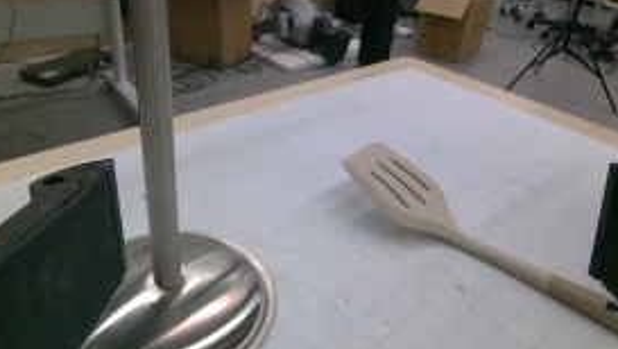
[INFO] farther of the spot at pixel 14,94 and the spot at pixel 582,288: the spot at pixel 14,94
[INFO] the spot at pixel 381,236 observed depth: 427 mm
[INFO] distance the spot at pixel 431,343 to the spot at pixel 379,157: 181 mm
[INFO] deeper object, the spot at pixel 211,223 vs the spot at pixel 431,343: the spot at pixel 211,223
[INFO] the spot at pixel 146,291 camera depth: 345 mm
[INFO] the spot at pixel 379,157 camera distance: 461 mm
